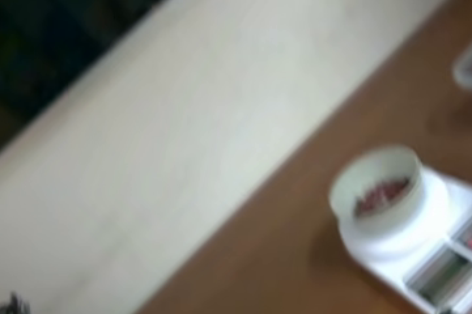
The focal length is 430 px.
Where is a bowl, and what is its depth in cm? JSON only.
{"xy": [390, 162], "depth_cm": 55.7}
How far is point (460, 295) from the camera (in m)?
0.428
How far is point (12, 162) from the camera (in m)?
0.715
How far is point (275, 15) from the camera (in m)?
0.825
